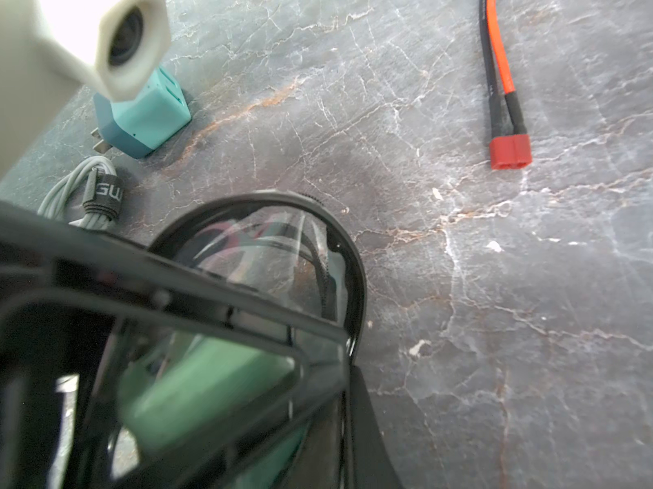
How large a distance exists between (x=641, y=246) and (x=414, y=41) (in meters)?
0.13

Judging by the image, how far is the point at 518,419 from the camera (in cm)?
8.9

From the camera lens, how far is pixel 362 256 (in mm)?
120

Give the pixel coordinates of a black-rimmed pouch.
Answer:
(275, 254)

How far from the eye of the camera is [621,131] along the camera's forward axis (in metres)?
0.10

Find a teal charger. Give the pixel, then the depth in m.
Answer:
(144, 118), 0.163 m

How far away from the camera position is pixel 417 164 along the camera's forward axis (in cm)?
12.2

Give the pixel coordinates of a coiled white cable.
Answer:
(81, 190)

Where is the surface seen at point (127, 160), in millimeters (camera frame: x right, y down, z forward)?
(-135, -54, 192)

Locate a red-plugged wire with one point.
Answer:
[508,150]

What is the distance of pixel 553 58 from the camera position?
0.11m

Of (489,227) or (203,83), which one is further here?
(203,83)

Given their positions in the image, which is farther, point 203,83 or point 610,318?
point 203,83

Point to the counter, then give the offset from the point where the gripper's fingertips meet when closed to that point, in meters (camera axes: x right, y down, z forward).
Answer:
(547, 296), offset (0.074, -0.031, -0.002)

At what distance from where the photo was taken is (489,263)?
10.3 cm

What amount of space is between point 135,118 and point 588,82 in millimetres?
225

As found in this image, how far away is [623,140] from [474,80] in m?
0.06

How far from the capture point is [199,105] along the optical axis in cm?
18.2

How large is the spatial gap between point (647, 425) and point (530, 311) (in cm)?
4.0

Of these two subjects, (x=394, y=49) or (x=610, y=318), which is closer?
(x=610, y=318)

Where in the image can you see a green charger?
(207,380)

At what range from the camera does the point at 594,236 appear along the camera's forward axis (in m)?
0.09

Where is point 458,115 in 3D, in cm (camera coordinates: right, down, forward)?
(6.0, -5.5, 12.1)
